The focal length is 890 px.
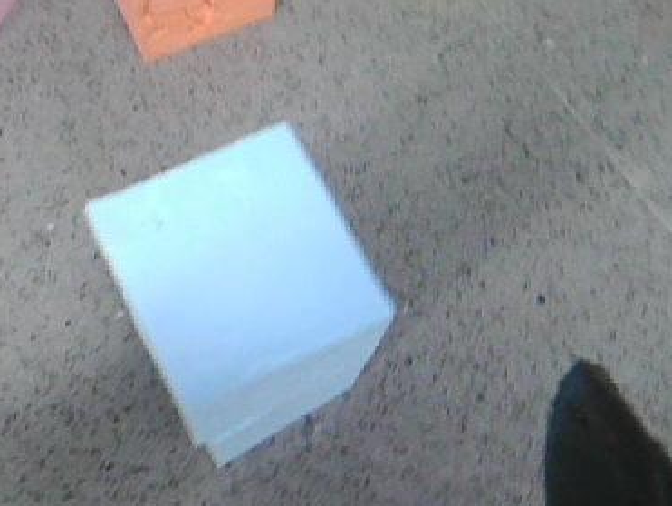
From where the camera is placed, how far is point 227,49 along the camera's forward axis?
0.377 m

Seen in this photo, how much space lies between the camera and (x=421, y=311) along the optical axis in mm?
346

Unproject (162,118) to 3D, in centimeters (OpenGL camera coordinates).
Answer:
(-7.1, 5.5, -36.3)

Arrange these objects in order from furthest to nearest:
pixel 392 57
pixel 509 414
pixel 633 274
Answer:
pixel 392 57 → pixel 633 274 → pixel 509 414

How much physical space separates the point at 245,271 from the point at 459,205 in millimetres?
161

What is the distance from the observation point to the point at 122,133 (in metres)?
0.359

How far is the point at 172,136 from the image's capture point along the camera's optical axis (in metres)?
0.361

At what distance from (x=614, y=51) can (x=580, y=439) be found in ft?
1.068

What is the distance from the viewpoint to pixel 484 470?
32.7cm

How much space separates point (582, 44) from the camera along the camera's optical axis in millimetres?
393

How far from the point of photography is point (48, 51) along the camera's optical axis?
1.207 ft

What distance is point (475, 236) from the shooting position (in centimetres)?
35.8

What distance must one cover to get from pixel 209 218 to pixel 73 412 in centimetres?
13.3

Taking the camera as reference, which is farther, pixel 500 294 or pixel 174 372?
pixel 500 294

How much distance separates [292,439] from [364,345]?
0.092 m

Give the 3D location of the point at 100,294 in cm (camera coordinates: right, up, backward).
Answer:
(-9.0, -1.6, -33.5)

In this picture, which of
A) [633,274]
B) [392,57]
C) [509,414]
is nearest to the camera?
[509,414]

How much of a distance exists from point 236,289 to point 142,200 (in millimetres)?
34

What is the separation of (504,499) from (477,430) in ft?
0.085

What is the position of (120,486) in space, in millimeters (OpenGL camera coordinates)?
(-77, -84, -312)

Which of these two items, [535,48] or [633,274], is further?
[535,48]

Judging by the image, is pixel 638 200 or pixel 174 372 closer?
pixel 174 372

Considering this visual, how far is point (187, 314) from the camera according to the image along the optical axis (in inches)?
8.47
